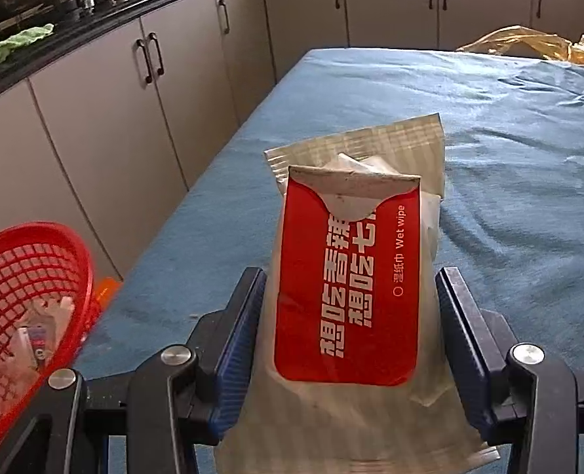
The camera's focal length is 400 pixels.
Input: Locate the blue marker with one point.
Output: I can't spot any blue marker.
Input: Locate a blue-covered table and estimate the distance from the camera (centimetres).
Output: x=552, y=143, 28 centimetres
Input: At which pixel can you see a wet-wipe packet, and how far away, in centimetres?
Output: x=349, y=287, 11 centimetres
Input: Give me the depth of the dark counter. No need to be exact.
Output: 79 centimetres
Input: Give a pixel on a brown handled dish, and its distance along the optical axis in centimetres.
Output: The camera can't see the brown handled dish from here.
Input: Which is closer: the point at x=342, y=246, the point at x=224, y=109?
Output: the point at x=342, y=246
